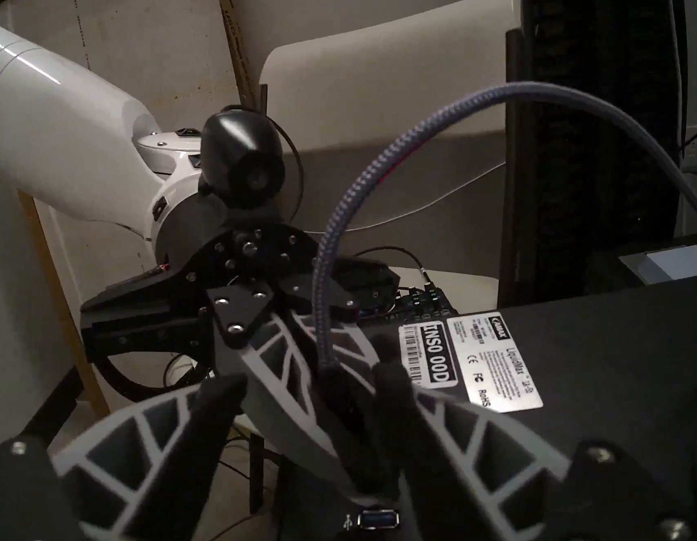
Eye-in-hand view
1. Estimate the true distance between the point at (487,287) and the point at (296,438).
54.6 cm.
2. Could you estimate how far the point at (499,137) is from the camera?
57.5 cm.
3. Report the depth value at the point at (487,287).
62.4 cm.
